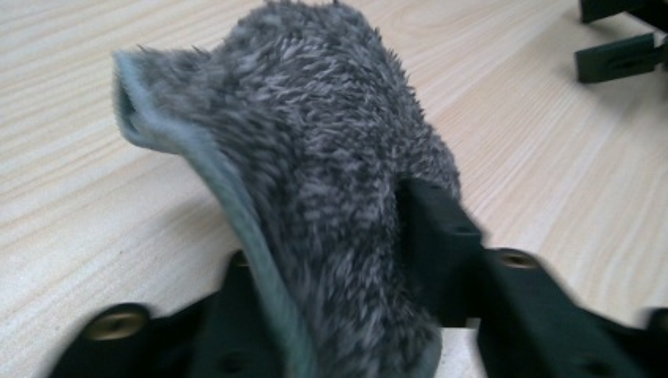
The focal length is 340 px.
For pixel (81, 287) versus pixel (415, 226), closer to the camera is pixel (415, 226).
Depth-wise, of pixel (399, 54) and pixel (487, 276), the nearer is pixel (487, 276).
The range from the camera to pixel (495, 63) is twenty-four centimetres.
